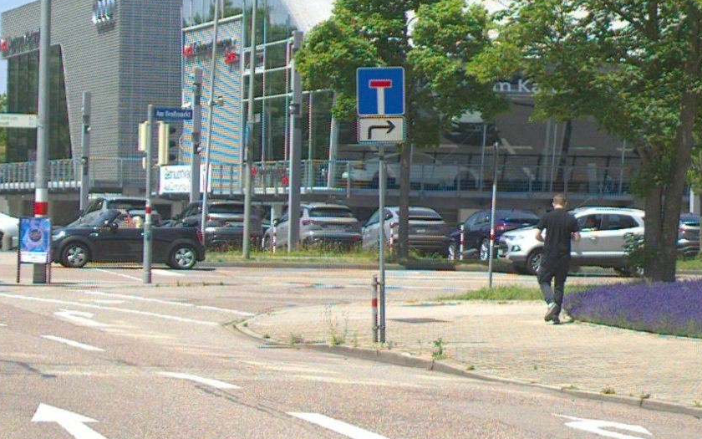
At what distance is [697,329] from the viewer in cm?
3727

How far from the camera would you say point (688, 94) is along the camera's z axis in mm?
53218

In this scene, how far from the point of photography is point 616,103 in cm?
5249

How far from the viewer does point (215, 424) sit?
1938cm

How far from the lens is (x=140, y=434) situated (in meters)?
18.3

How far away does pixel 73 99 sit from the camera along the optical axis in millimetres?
55291

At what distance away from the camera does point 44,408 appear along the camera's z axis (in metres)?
20.4
